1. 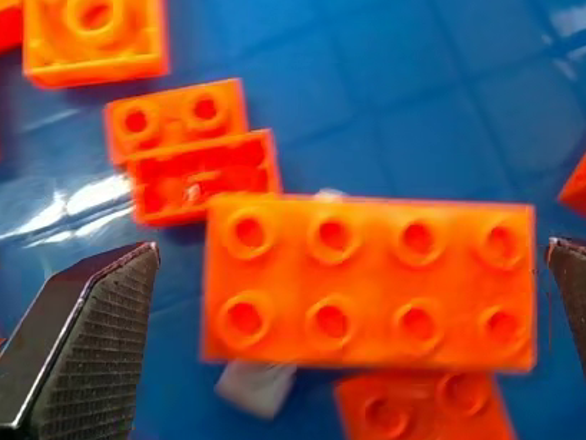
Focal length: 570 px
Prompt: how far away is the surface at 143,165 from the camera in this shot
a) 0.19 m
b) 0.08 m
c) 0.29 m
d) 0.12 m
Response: d) 0.12 m

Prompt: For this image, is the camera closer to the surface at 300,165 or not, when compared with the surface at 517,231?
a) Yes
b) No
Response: b) No

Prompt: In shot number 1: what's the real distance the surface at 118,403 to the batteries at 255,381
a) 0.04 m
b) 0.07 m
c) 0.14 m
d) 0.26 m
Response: a) 0.04 m

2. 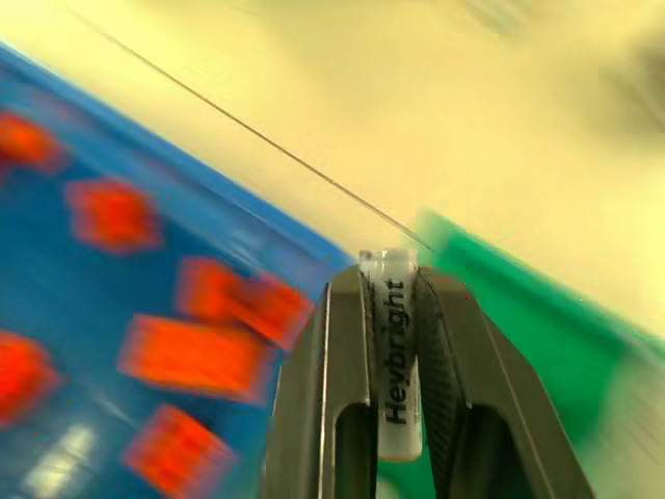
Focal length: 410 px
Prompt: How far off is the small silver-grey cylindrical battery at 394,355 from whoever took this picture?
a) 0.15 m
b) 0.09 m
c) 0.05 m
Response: b) 0.09 m

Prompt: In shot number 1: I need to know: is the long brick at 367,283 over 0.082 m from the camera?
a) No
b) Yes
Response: b) Yes

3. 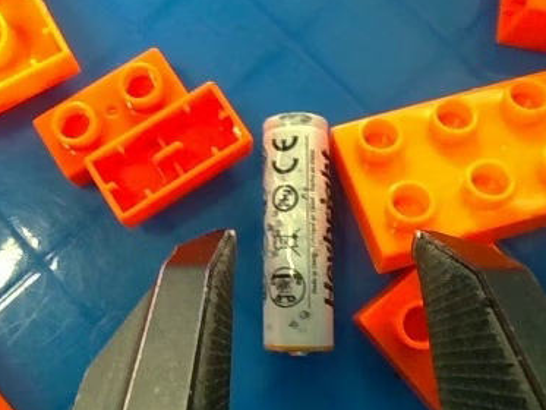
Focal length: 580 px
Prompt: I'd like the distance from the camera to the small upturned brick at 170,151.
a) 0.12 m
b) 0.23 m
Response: a) 0.12 m

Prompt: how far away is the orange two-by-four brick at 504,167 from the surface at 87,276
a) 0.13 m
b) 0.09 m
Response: b) 0.09 m

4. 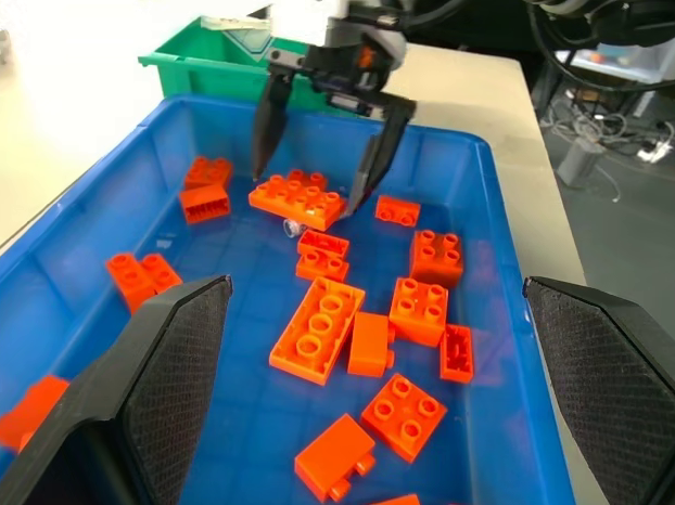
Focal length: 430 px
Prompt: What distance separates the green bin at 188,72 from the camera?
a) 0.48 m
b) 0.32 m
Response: b) 0.32 m

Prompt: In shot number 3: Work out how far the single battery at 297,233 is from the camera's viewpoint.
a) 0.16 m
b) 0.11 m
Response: b) 0.11 m

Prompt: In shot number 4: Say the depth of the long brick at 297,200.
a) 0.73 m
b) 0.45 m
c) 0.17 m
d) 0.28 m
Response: d) 0.28 m

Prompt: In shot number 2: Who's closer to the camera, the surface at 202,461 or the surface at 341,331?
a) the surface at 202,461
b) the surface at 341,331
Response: b) the surface at 341,331

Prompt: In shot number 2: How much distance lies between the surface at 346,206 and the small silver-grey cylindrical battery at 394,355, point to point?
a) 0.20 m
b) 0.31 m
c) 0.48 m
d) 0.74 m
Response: a) 0.20 m

